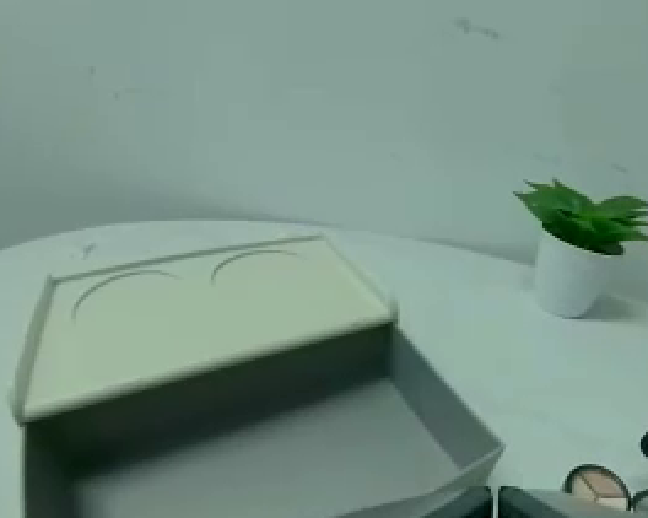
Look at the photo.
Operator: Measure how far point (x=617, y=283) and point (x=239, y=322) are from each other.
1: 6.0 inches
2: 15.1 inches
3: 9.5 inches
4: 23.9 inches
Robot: 4
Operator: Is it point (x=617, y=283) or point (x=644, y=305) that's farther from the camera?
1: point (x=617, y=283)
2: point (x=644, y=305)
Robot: 1
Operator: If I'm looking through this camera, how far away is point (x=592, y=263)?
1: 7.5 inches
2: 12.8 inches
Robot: 2
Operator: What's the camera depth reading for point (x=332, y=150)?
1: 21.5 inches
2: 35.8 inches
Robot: 1
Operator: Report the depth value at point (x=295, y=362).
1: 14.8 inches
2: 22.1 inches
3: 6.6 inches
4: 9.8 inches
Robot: 4
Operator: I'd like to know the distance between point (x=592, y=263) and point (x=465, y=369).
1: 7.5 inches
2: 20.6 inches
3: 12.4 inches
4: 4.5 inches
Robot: 1
